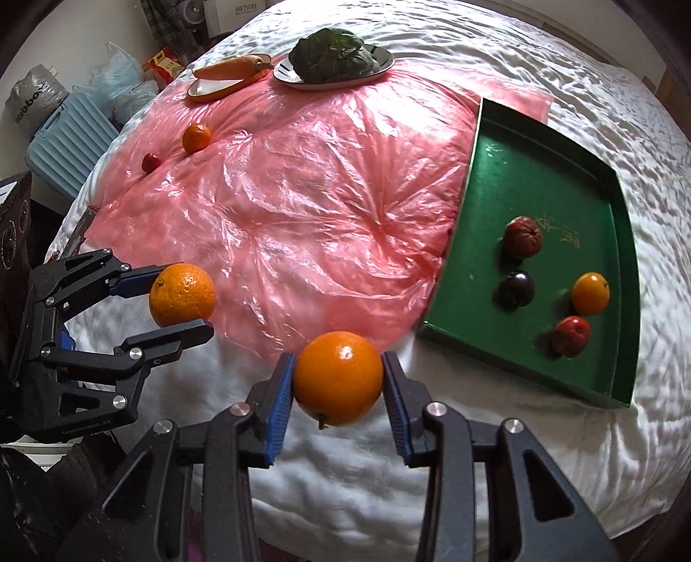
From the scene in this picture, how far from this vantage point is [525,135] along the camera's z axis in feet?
0.771

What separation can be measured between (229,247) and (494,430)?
0.719 ft

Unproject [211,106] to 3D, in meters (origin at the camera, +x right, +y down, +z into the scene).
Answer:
(-0.208, -0.301, 0.324)

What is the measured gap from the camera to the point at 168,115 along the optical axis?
334mm

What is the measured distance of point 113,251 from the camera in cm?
23.3

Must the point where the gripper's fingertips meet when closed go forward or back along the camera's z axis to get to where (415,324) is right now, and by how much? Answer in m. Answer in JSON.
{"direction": "forward", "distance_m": 0.051}

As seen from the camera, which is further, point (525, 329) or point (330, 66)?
point (330, 66)

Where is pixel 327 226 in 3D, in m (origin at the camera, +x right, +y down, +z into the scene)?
(-0.008, -0.051, 0.210)

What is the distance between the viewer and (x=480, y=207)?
0.209 metres

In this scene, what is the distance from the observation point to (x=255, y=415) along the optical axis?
77 mm

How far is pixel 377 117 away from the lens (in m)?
0.240

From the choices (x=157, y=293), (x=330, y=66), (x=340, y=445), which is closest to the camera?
(x=157, y=293)

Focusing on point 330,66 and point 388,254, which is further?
point 330,66

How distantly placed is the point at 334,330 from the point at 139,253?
0.724 ft

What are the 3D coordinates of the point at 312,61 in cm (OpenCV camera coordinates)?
(-3.5, -32.0, 26.9)

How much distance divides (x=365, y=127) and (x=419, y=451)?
0.901 ft

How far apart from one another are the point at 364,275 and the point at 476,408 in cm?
12.4

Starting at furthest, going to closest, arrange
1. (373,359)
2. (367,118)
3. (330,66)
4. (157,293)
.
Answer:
(330,66)
(367,118)
(157,293)
(373,359)

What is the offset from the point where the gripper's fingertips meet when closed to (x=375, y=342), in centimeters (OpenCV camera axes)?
(2.3, -0.3, 3.8)

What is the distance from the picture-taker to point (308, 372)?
0.330 feet

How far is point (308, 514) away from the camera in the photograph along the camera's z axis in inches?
5.66

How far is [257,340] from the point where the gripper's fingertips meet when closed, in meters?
0.076

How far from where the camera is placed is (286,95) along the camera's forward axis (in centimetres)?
29.8

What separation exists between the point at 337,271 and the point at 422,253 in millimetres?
65

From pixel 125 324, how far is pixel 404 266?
0.262 meters

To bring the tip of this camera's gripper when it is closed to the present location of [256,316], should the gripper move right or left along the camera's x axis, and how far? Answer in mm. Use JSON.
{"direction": "left", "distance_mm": 58}
